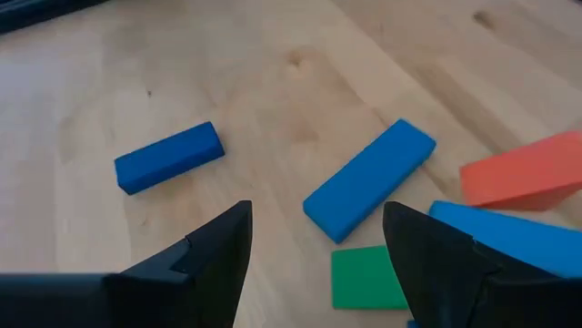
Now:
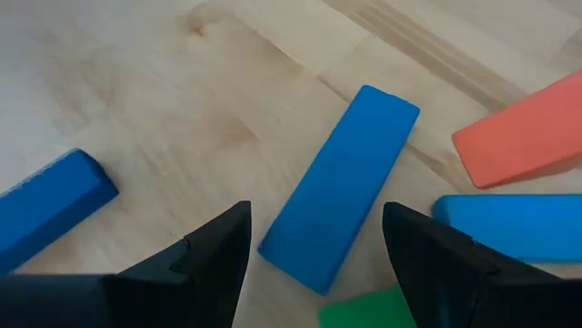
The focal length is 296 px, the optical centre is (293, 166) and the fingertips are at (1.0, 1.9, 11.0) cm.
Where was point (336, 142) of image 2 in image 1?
[369, 152]
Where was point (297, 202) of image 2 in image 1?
[335, 182]
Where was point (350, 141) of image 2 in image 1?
[379, 152]
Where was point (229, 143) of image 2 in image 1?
[300, 139]
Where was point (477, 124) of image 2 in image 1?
[480, 160]
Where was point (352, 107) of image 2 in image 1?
[387, 131]
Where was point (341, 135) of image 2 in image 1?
[374, 148]
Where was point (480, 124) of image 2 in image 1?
[481, 161]
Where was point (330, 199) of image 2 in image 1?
[355, 185]
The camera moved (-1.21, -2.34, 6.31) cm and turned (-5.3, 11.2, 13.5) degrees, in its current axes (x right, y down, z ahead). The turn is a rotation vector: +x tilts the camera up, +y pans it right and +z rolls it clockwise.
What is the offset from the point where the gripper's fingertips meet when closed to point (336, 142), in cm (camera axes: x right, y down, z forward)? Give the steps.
In image 1: (369, 152)
Lens distortion: small
With the camera's turn undone = (369, 152) rotated by (5.3, -11.2, -13.5) degrees = (302, 115)
Shift in x = 302 - 336 = -34 px
Pixels from centre = 302 - 293 = 9 px
Depth = (focal length × move right - pixels from centre × move ahead) / shift = (296 × (-1.21) - 9 × 6.31) / (-34) = (-358.16 - 56.79) / (-34) = -414.95 / (-34) = 12.2 cm
Right of the camera = (x - centre x) × depth / focal length = (336 - 293) × 12.2 / 296 = 1.8 cm
Down from the camera = (y - centre y) × depth / focal length = (142 - 166) × 12.2 / 296 = -1.0 cm
From the fingertips = (right, down, depth) - fingertips = (1.8, -1.0, 12.2) - (1.0, 1.9, 11.0) = (0.8, -2.9, 1.2) cm
If I closed now, would that point be between the fingertips? no
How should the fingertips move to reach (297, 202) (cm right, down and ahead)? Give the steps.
In image 1: (335, 182)
Lens distortion: small
With the camera's turn undone = (335, 182) rotated by (5.3, -11.2, -13.5) degrees = (277, 151)
Shift in y = 151 - 202 = -51 px
Pixels from centre = 151 - 166 = -15 px
Depth = (focal length × move down - pixels from centre × move ahead) / shift = (296 × (-2.34) - (-15) × 6.31) / (-51) = (-692.64 - (-94.65)) / (-51) = -597.99 / (-51) = 11.7 cm
Right of the camera = (x - centre x) × depth / focal length = (297 - 293) × 11.7 / 296 = 0.2 cm
Down from the camera = (y - centre y) × depth / focal length = (202 - 166) × 11.7 / 296 = 1.4 cm
From the fingertips = (right, down, depth) - fingertips = (0.2, 1.4, 11.7) - (1.0, 1.9, 11.0) = (-0.8, -0.5, 0.7) cm
If I closed now, would that point be between the fingertips? maybe
